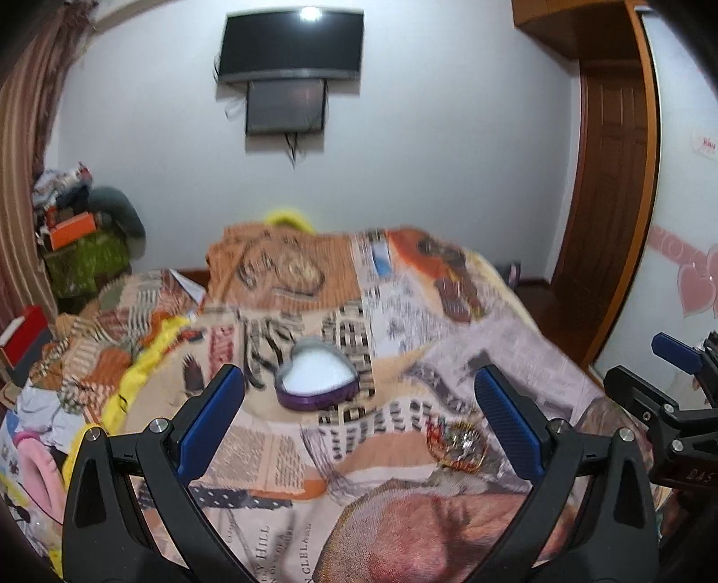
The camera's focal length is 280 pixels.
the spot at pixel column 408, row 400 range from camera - 11 inches
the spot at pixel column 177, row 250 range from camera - 54 inches
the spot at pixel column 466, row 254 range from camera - 32 inches
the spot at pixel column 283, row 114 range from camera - 44 inches
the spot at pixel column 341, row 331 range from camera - 17 inches
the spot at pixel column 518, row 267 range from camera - 62 inches
